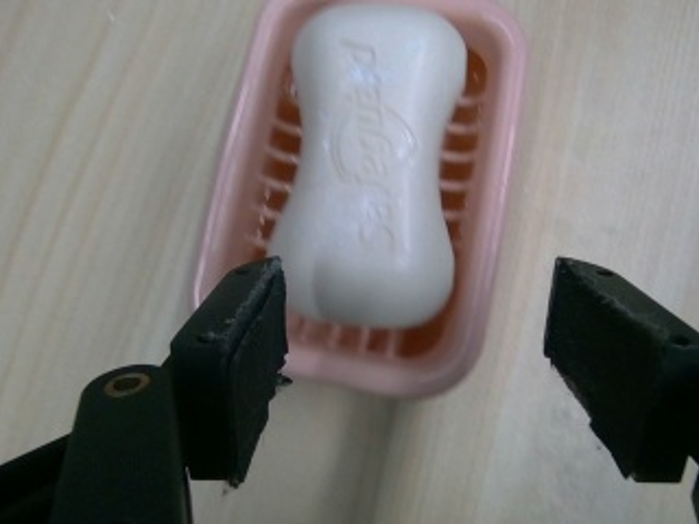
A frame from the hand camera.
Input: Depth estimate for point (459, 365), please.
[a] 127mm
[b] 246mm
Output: [a] 127mm
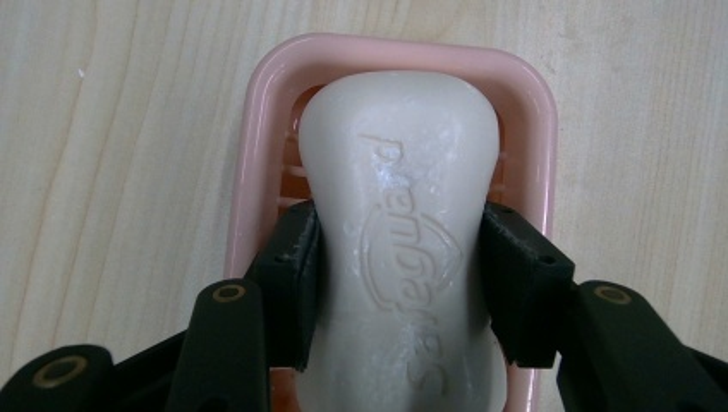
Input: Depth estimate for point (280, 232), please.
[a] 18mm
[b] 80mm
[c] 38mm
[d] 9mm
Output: [b] 80mm
